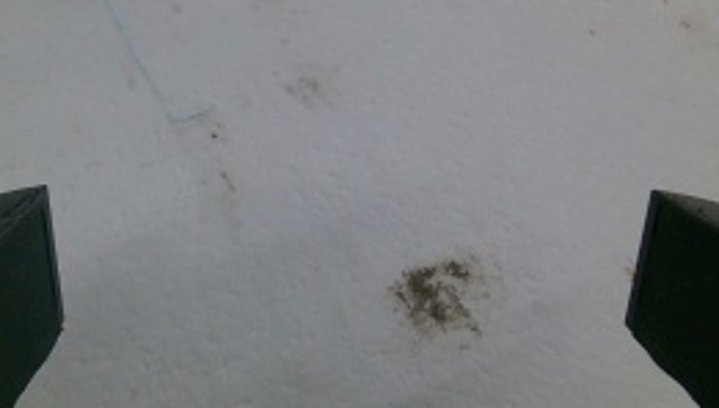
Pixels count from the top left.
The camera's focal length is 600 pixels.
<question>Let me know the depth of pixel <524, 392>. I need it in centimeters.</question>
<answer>15.2</answer>
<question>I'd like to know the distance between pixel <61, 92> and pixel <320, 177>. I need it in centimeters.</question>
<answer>8.2</answer>
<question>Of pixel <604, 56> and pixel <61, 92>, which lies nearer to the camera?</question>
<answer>pixel <61, 92></answer>
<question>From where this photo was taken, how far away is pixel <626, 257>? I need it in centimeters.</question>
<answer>17.6</answer>
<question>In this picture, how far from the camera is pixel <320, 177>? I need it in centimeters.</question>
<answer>17.0</answer>
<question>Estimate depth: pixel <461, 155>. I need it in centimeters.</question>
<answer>18.3</answer>
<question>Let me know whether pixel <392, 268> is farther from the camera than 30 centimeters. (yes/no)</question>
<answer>no</answer>
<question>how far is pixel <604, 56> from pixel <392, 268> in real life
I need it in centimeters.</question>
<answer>11.4</answer>
